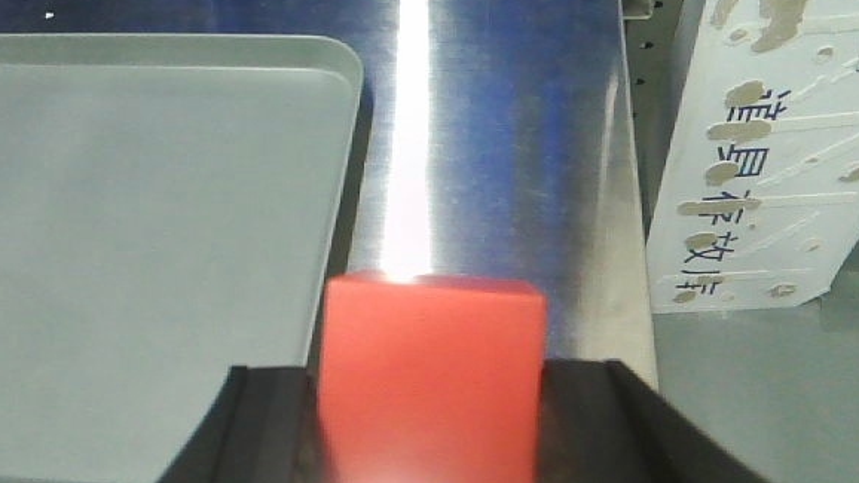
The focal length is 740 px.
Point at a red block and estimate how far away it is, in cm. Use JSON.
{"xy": [430, 369], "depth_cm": 10.1}
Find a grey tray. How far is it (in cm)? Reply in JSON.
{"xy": [146, 183], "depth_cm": 36.6}
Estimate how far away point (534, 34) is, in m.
0.419
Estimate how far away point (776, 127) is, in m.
0.850
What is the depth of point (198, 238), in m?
0.343
